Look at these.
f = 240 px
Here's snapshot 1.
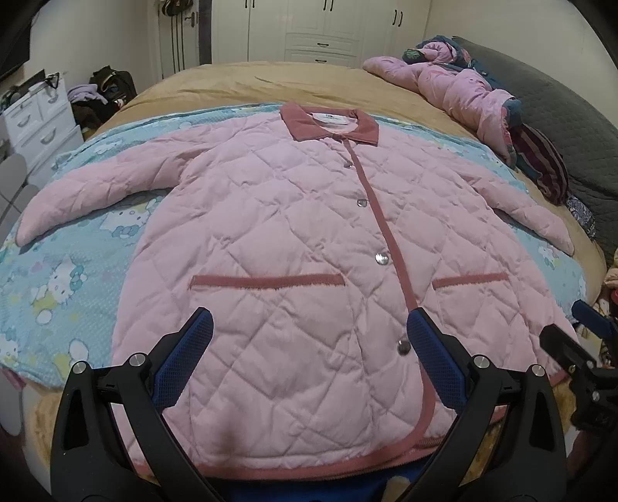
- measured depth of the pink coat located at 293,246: 9 inches
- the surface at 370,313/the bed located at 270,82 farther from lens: the bed located at 270,82
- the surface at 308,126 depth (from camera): 17 inches
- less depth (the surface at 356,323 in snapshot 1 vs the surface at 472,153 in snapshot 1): the surface at 356,323 in snapshot 1
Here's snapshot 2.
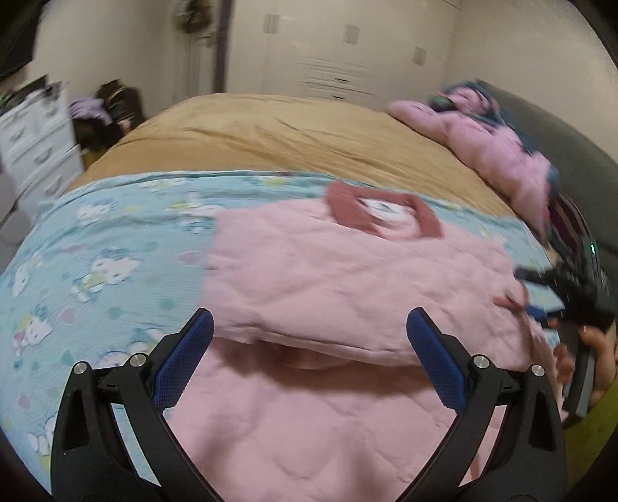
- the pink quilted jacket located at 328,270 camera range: 9 inches
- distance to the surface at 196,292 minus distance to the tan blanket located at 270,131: -17 inches
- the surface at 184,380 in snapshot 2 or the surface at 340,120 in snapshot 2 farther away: the surface at 340,120 in snapshot 2
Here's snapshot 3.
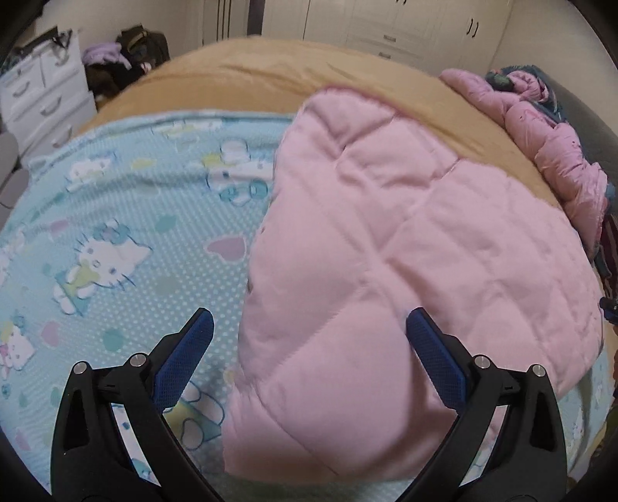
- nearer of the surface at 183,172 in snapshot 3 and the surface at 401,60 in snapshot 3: the surface at 183,172 in snapshot 3
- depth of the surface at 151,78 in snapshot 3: 17 inches
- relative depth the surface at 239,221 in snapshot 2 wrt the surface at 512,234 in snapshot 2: -10 inches
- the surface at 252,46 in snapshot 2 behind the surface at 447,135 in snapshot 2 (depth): 23 inches
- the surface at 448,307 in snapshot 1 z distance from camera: 8 inches
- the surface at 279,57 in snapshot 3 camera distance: 25 inches
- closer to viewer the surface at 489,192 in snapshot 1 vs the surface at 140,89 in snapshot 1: the surface at 489,192 in snapshot 1
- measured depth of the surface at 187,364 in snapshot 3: 3 inches
